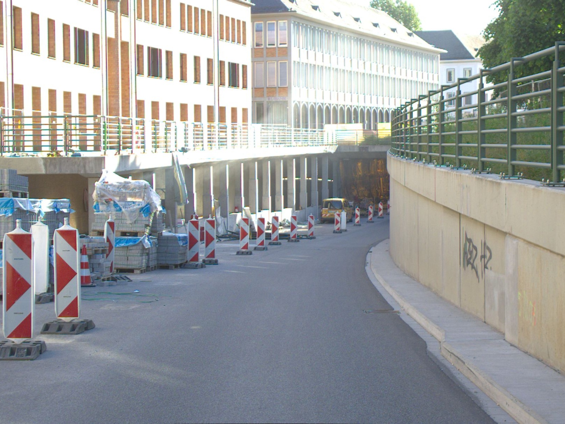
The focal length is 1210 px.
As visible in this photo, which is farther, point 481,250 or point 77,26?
point 77,26

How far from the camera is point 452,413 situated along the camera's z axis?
8.67 meters

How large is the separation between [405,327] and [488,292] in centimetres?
122

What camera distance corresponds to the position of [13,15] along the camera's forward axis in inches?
2241

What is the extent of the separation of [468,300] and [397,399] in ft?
22.4

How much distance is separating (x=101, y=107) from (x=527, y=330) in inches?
2499

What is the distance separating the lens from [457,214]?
17076 millimetres

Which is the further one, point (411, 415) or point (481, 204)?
point (481, 204)

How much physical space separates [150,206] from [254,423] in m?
19.2

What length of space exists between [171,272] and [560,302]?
17.8 metres

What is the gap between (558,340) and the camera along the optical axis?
32.2 feet

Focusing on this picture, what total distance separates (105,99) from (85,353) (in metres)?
64.4

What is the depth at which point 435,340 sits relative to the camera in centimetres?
1329

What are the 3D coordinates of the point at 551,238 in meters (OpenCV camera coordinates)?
(2.23, 0.22, 10.05)

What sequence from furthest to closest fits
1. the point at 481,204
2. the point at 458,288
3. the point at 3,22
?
the point at 3,22
the point at 458,288
the point at 481,204

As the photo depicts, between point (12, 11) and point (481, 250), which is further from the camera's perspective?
point (12, 11)

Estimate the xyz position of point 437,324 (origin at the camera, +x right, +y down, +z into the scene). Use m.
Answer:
(1.80, 1.30, 14.15)

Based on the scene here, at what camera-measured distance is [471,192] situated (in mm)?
14721

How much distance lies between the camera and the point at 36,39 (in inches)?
2376

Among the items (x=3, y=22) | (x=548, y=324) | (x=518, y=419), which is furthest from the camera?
(x=3, y=22)

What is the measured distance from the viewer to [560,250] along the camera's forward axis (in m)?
9.77

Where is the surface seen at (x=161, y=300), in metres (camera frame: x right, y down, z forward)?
(-1.90, 1.39, 19.07)

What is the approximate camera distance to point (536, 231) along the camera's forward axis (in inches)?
422
